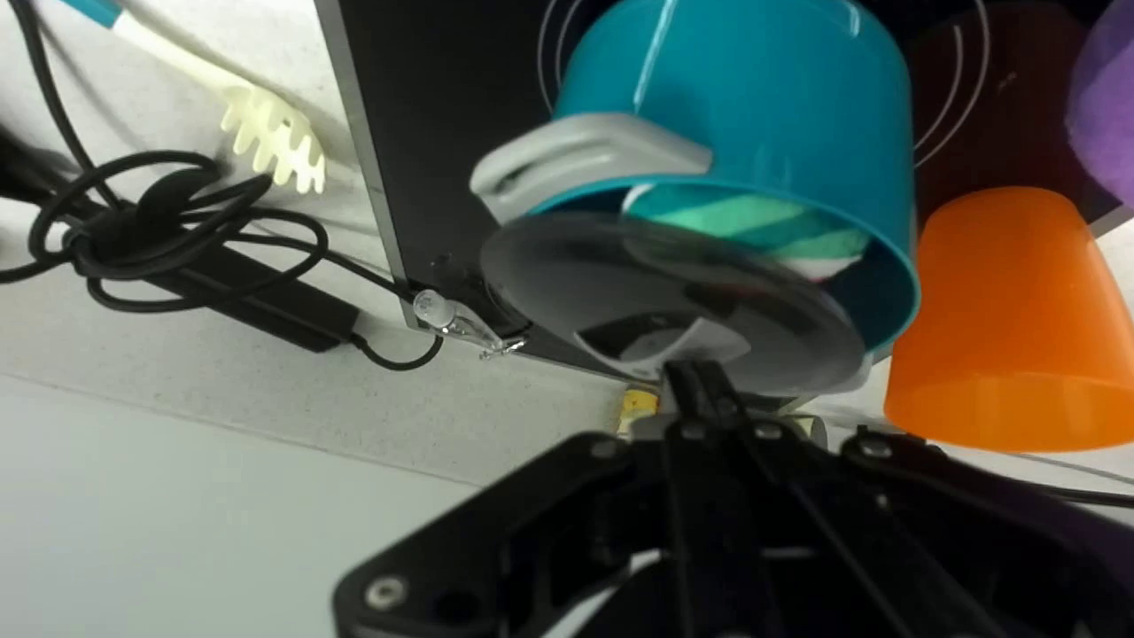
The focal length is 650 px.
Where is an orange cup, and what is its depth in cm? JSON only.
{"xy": [1010, 327], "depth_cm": 19.8}
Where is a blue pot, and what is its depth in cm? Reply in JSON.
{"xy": [753, 98], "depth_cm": 14.6}
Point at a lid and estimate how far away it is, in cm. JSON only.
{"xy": [611, 274], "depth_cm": 15.8}
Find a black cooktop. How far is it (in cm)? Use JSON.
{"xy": [433, 115], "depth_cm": 26.4}
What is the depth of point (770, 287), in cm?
14.3
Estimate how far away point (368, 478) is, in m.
0.511
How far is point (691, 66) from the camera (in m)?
0.154
